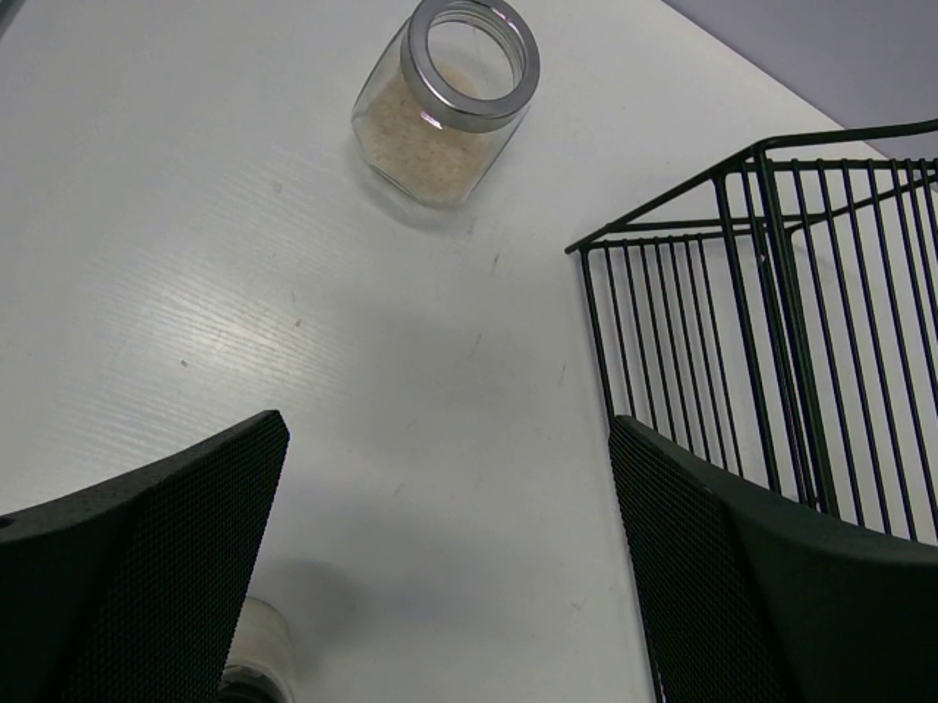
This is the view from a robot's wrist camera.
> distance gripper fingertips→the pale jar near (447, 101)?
Approximately 17.8 centimeters.
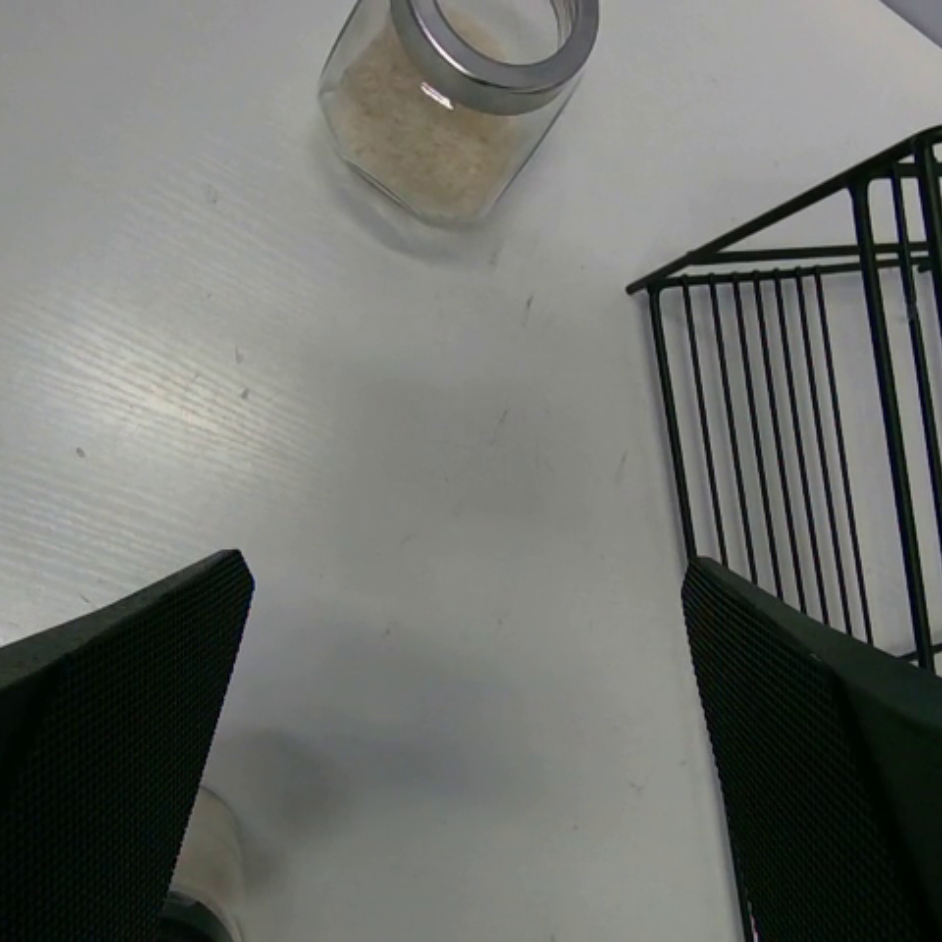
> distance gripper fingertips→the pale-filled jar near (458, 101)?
Approximately 17.2 centimeters.
